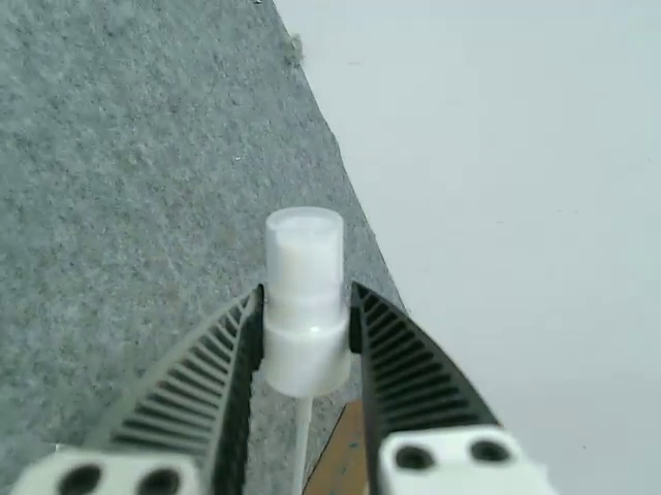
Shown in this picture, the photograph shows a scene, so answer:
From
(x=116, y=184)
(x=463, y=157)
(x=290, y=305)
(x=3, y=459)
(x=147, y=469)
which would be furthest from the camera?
(x=463, y=157)

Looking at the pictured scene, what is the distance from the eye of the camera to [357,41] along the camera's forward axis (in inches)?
19.71

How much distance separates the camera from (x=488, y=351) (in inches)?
23.19

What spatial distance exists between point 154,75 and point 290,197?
0.468ft

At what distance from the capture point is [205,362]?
101 millimetres

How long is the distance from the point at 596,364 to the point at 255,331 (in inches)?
21.23

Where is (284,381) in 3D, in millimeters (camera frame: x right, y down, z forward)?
(-13, 36, 131)

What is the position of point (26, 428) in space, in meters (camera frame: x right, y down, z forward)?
(-0.123, 0.072, 0.190)

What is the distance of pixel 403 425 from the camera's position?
0.086m

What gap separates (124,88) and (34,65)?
0.048 meters

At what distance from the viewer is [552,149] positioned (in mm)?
472

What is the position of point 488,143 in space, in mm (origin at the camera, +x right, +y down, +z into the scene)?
(167, -115, 494)

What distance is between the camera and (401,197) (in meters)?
0.556

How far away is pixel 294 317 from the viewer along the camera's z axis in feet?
0.408

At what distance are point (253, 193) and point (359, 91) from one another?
0.235 meters

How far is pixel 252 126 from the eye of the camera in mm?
371

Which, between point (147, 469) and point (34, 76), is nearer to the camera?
point (147, 469)

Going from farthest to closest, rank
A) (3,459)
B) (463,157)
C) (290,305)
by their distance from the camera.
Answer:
(463,157)
(3,459)
(290,305)

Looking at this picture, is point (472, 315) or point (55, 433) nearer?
point (55, 433)

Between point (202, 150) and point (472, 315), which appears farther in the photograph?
point (472, 315)

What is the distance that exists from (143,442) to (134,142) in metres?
0.229

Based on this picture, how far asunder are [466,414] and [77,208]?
0.217 meters

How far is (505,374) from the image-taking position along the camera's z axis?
591 mm
